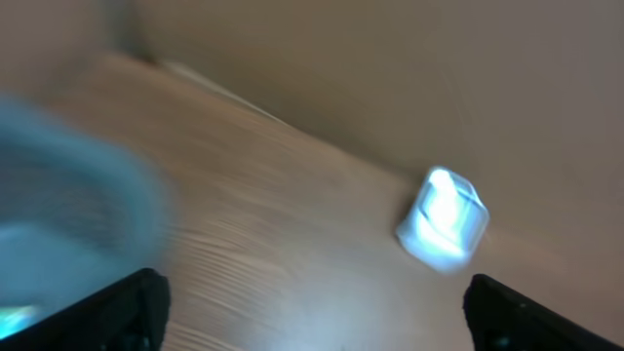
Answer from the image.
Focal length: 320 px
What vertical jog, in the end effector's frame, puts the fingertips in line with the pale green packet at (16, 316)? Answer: It's 22.9 cm down in the gripper's frame.
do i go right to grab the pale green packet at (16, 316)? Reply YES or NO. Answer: NO
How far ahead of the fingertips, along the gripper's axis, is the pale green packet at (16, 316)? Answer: Roughly 18.0 cm ahead of the tips.
